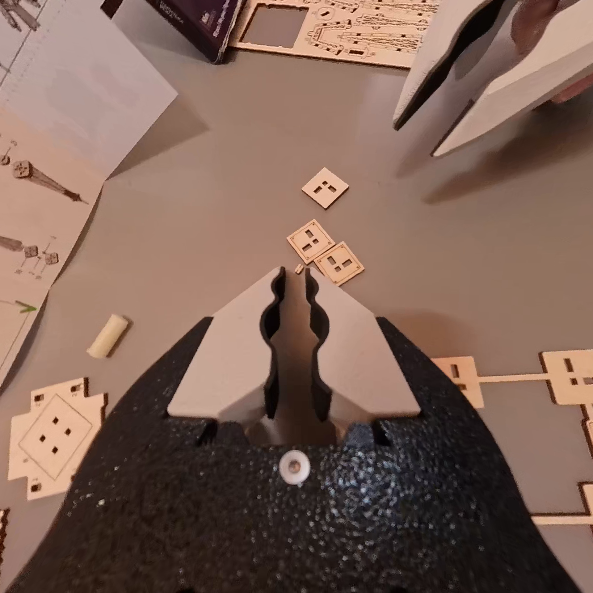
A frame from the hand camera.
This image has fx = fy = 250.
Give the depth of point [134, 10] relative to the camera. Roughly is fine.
roughly 23 cm
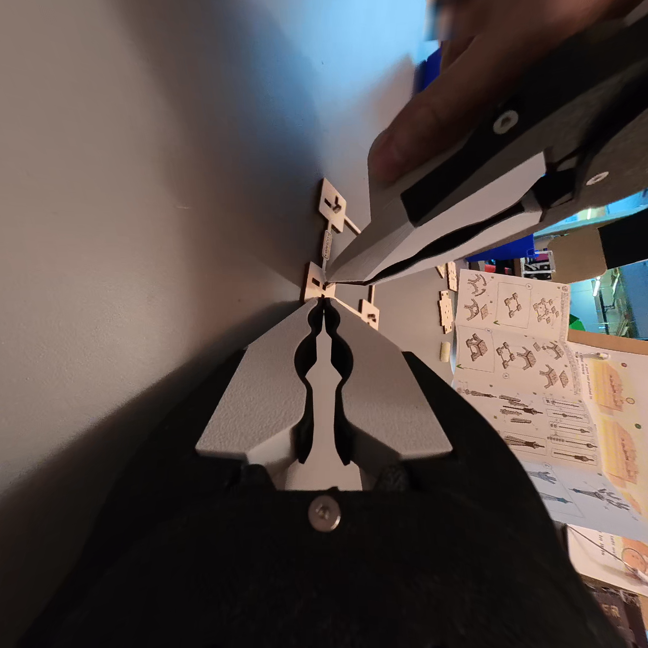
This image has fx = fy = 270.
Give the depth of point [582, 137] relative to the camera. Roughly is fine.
roughly 8 cm
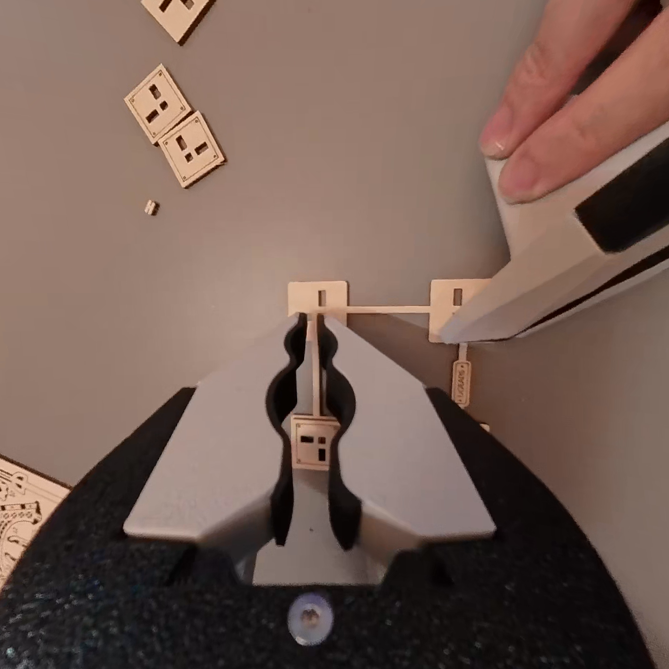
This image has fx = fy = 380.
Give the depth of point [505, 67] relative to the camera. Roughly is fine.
roughly 15 cm
